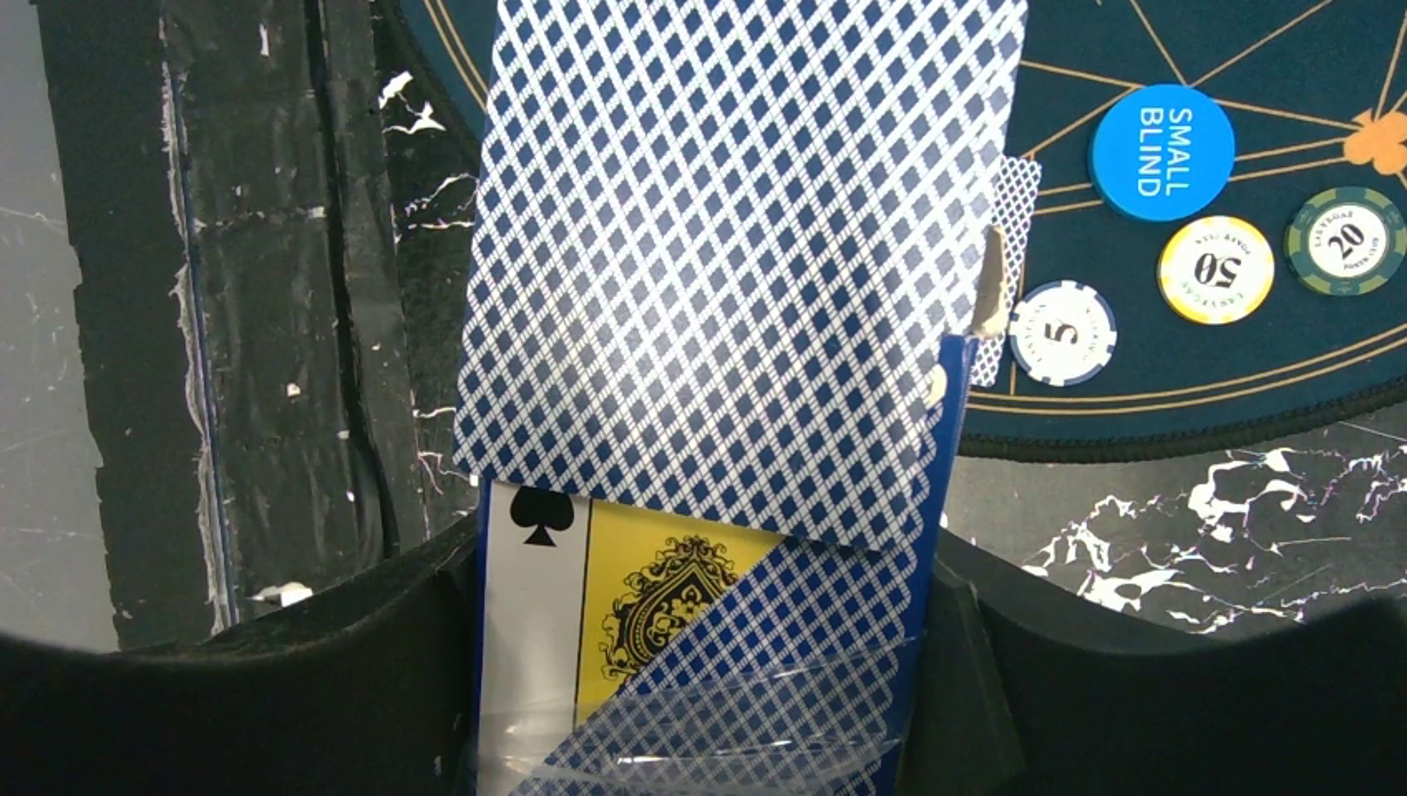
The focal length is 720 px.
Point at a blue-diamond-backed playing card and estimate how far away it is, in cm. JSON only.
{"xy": [745, 148], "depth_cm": 9.0}
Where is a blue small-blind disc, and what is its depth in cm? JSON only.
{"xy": [1165, 140], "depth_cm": 26.4}
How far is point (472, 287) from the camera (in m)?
0.097
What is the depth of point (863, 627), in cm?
9.7
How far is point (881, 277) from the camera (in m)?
0.089
